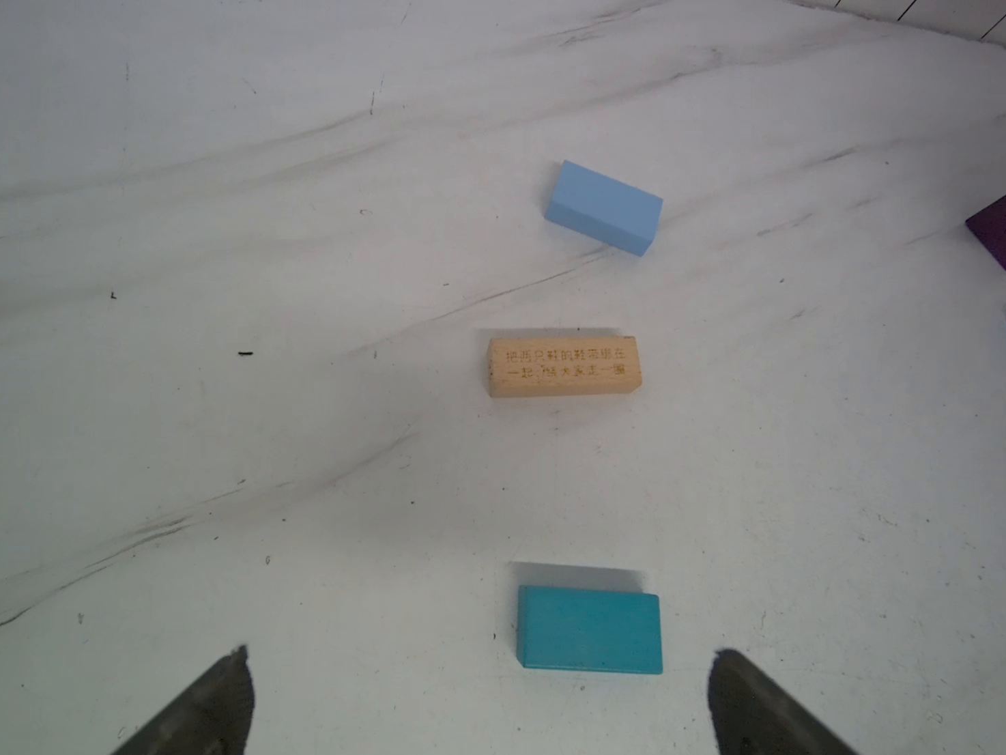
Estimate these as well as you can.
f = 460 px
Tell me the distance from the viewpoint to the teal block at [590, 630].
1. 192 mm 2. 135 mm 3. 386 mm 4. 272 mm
1.
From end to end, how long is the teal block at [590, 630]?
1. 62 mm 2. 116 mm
1.
